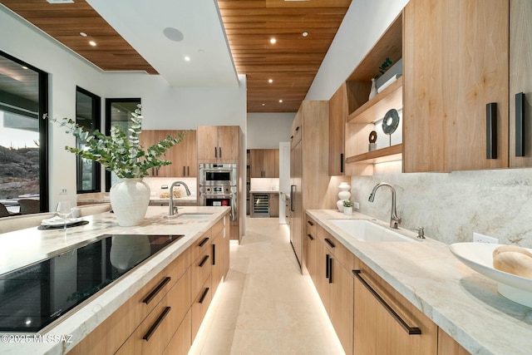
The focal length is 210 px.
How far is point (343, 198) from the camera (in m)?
2.535
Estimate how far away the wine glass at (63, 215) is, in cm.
142.9
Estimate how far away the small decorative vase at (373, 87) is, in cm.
183.5
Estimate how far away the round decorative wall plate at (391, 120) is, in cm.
175.0
